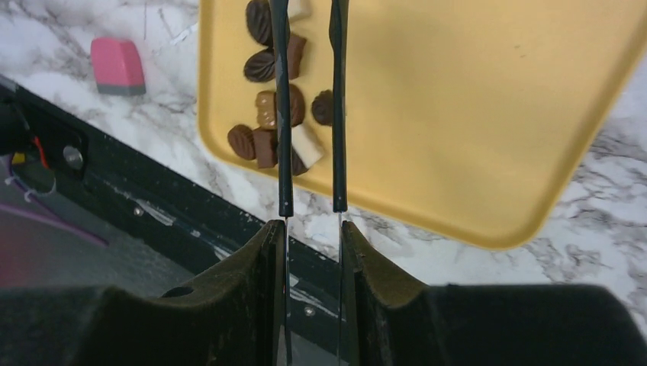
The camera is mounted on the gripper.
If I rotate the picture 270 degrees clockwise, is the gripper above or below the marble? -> below
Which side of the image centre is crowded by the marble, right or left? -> right
